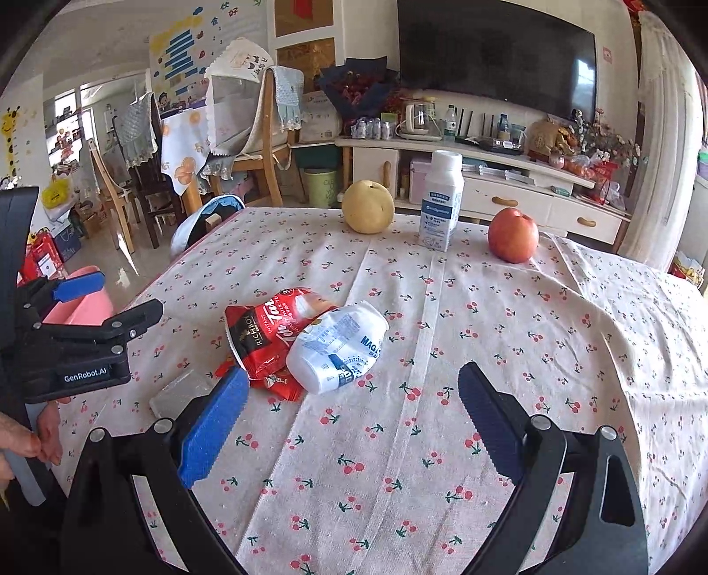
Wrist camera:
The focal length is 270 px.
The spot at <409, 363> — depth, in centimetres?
Close to 22.4 cm.
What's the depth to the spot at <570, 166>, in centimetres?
Roughly 99.5 cm from the viewpoint.
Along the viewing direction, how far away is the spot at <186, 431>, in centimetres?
Around 6.3 cm.
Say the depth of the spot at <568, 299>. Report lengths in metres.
Its depth is about 0.260 m.
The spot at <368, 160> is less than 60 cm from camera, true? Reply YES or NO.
NO
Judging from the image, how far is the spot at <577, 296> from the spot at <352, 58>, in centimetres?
Around 169.5 cm.
